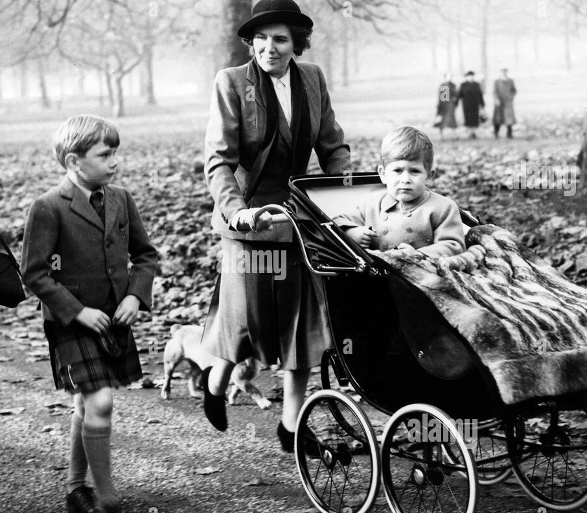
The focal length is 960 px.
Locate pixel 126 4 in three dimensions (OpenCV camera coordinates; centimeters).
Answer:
(-251, -377, 1446)

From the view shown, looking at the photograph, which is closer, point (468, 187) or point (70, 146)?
point (70, 146)

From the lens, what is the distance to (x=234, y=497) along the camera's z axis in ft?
14.7

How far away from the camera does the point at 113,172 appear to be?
4.07 meters

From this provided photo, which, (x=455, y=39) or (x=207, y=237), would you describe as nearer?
(x=207, y=237)

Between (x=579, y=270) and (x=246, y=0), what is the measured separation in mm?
6834

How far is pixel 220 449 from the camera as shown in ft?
17.2

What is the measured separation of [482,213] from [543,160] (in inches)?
116

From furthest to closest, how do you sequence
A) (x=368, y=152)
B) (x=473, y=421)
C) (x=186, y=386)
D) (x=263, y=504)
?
(x=368, y=152) → (x=186, y=386) → (x=263, y=504) → (x=473, y=421)

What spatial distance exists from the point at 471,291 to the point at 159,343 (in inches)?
171

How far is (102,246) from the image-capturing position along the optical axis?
4.12 meters

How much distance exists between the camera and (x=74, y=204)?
406cm

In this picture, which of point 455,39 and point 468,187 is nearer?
point 468,187

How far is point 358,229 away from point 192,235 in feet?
20.9

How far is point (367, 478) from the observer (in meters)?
4.70

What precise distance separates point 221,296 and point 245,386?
1373mm

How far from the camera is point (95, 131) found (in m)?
3.98

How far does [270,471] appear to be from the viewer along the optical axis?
484 cm

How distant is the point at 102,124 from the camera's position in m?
4.01

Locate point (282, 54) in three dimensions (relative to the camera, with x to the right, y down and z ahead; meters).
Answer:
(-0.06, -0.96, 4.62)

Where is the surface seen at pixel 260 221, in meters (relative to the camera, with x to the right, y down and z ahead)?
(-0.15, -0.16, 4.36)

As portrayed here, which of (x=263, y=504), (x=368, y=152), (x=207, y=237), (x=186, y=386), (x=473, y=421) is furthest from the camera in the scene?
(x=368, y=152)

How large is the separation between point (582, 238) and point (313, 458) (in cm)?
411
